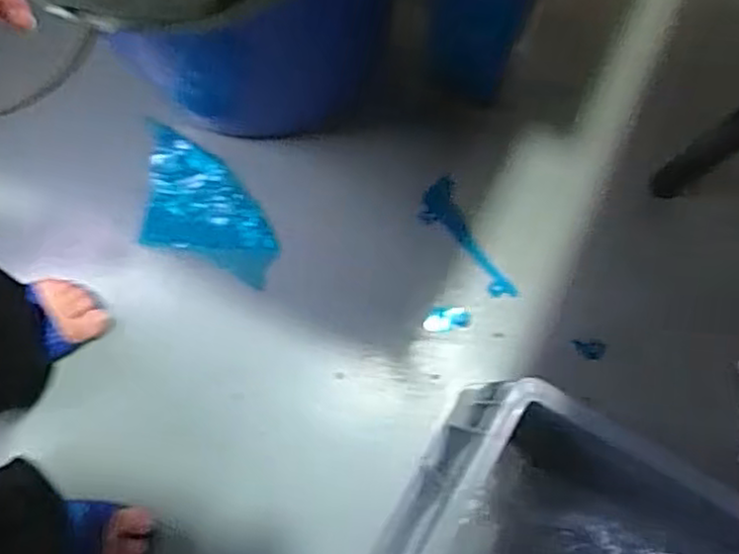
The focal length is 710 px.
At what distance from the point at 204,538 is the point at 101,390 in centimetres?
21.1

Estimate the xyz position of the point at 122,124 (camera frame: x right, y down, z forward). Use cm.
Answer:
(-30.7, -18.9, 87.1)

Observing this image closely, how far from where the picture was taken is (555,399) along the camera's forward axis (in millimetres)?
597

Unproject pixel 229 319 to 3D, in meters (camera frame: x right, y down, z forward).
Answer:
(-0.171, 0.051, 0.858)

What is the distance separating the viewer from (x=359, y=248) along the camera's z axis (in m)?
0.882

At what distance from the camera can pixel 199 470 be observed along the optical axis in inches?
32.52

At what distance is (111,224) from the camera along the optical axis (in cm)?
86.7

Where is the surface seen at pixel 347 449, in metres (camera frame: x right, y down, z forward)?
(-0.026, 0.204, 0.837)

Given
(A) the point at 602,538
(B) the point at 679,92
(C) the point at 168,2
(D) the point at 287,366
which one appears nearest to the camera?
(C) the point at 168,2

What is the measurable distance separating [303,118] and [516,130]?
265 millimetres

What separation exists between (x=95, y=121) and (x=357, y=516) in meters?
0.576

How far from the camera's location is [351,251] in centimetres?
88.1

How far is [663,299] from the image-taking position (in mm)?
967

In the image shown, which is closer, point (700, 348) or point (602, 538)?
point (602, 538)

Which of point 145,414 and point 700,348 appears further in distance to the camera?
point 700,348

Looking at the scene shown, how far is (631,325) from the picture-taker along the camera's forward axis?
38.86 inches

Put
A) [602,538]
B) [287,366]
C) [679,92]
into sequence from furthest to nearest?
[679,92] > [287,366] > [602,538]

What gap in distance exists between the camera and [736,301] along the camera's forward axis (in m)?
0.913

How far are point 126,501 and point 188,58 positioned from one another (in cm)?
51.9

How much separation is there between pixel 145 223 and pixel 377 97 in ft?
1.072

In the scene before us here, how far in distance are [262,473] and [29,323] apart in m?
0.310

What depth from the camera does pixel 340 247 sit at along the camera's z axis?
88.1 cm

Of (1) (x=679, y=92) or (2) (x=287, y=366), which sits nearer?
(2) (x=287, y=366)
